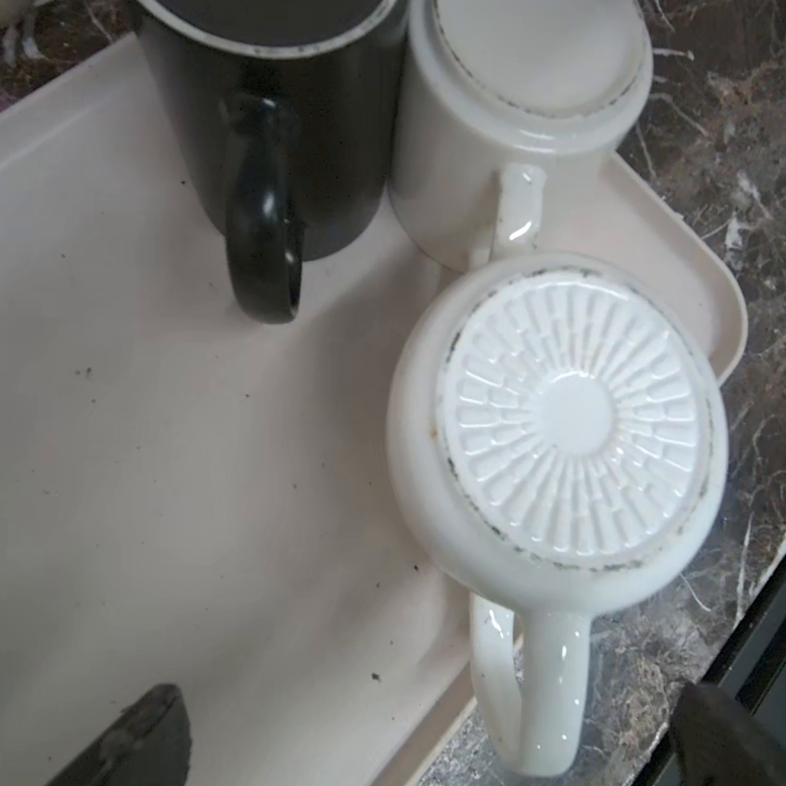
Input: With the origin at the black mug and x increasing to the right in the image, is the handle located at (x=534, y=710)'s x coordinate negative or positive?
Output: positive
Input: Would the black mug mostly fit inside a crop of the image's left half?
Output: yes
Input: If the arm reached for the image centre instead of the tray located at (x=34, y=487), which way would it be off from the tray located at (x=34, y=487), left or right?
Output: right
